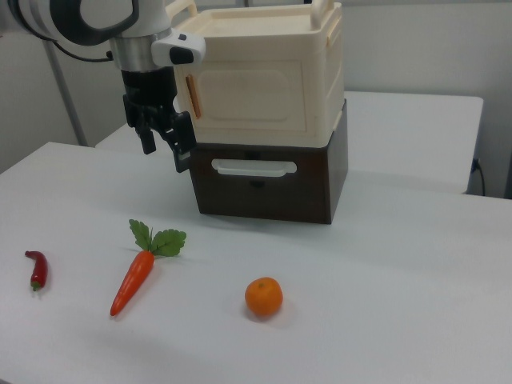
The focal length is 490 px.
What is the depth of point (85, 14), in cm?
56.0
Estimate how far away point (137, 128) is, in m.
0.800
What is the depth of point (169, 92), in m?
0.714
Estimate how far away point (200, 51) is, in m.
0.672
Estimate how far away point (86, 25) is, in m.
0.567
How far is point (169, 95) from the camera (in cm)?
71.6
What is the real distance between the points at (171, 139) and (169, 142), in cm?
0.7
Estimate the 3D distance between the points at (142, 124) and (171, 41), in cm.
16.3
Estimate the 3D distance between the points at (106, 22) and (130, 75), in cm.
12.0
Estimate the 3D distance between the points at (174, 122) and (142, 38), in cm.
12.3
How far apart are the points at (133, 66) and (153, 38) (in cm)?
4.7
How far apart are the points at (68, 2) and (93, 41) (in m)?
0.056
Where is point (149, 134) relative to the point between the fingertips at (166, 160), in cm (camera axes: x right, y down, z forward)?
-3.0, -4.5, 1.0
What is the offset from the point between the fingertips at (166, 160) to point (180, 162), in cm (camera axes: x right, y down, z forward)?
3.1, 0.7, -4.7
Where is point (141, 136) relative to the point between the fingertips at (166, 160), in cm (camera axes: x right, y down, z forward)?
-4.1, -4.0, 0.0
